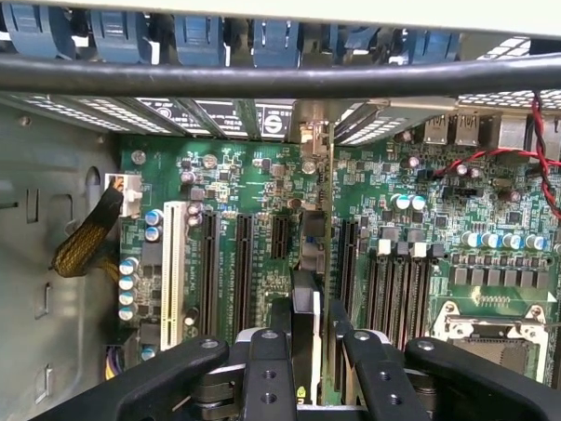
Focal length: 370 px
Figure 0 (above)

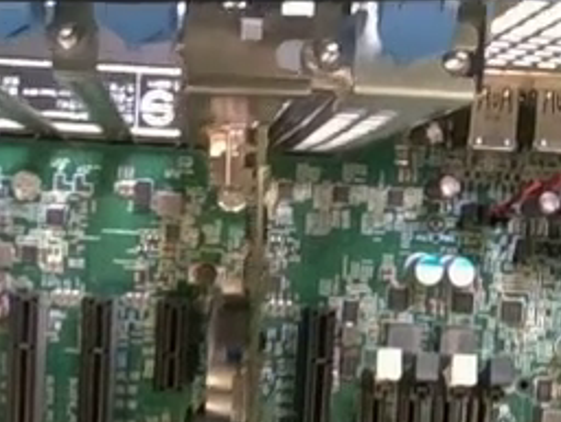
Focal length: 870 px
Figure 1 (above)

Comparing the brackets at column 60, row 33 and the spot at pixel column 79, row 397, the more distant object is the spot at pixel column 79, row 397.
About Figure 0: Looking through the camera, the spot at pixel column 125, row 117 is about 15.3 centimeters away.
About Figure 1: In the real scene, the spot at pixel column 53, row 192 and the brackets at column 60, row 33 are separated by 11.6 centimeters, point to point.
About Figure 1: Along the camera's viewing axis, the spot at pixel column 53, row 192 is 24.1 centimeters out.
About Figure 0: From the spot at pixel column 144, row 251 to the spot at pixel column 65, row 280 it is 4.7 centimeters.
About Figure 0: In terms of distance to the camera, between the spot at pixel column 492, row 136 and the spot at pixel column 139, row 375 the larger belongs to the spot at pixel column 492, row 136.
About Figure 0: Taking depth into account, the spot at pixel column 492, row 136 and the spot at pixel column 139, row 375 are 20.1 centimeters apart.
